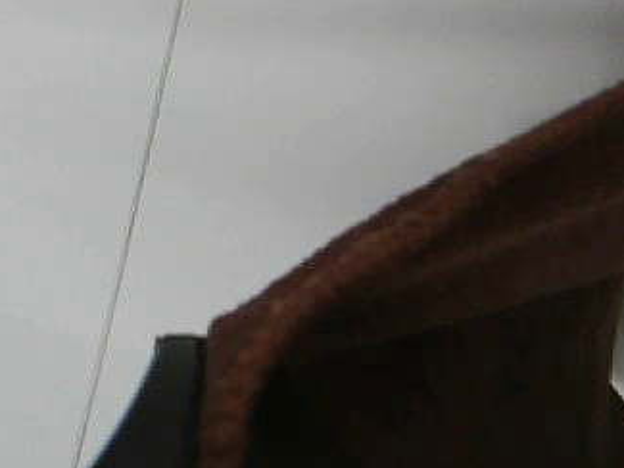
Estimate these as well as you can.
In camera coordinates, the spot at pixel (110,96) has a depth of 594 mm.
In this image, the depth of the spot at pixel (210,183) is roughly 560 mm.
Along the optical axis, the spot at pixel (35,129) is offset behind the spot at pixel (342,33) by 93 mm.
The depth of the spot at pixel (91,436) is 587 mm.
